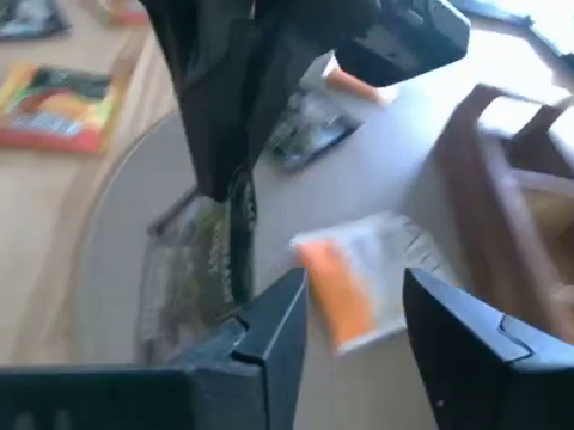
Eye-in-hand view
### Check if point 165,335 is closer to camera than point 183,179. Write 1 for yes and 0 for no.
1

### Estimate how far from the lens point 505,237 is. Roughly is fine.
About 210 mm

### Measure how much further back point 163,152 is relative to point 353,379. Roughly is fine.
About 79 mm

### Please tell me the depth of point 79,200 as seen from the camera. Roughly is fine.
About 218 mm

